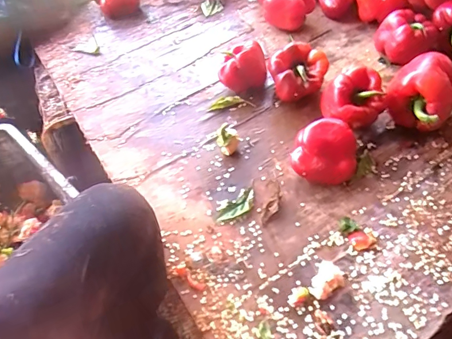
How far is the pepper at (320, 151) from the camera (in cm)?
57.5
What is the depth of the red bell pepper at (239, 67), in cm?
71.9
